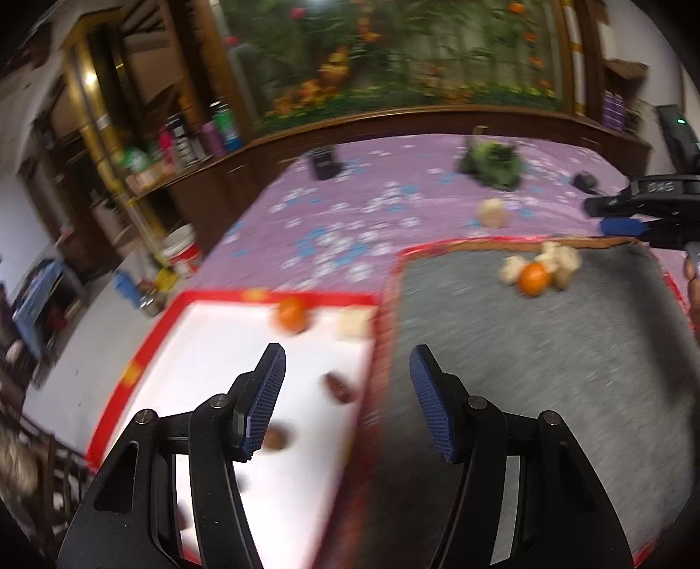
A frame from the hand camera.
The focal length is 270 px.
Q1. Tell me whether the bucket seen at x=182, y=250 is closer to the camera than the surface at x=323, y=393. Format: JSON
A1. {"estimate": false}

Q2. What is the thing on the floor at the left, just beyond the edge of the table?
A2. It is a white bucket with red markings.

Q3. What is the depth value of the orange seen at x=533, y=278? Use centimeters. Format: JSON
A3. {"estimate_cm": 20.2}

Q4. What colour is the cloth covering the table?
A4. The cloth is light purple with white and blue patches.

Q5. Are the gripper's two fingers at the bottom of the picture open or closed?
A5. Open

